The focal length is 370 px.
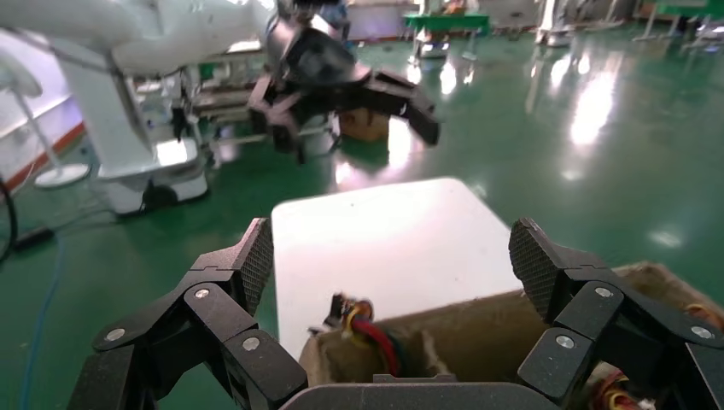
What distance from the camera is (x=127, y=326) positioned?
0.09 m

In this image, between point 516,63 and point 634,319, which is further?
point 516,63

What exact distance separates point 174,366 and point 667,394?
0.398 feet

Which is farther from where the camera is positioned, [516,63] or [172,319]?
[516,63]

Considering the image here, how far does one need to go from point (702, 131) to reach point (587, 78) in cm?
103.3

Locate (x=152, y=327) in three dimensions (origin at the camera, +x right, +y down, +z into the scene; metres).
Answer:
(-0.051, 0.029, 0.089)

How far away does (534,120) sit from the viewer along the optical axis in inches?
100.02

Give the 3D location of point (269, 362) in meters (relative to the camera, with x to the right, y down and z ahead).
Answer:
(-0.020, 0.032, 0.077)

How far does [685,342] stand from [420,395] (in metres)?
0.07

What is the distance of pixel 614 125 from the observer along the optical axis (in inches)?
98.36

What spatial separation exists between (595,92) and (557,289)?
3.49m

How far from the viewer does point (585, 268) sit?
111 millimetres

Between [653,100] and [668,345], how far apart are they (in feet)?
11.80

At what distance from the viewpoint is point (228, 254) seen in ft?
0.40

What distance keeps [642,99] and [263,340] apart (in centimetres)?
363.2

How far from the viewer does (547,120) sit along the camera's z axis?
8.339ft

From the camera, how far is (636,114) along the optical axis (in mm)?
2648

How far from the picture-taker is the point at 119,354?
0.261ft

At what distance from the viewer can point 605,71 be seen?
337.9cm

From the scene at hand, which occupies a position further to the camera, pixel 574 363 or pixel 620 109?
pixel 620 109

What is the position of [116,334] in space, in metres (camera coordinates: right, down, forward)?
(-0.058, 0.029, 0.086)
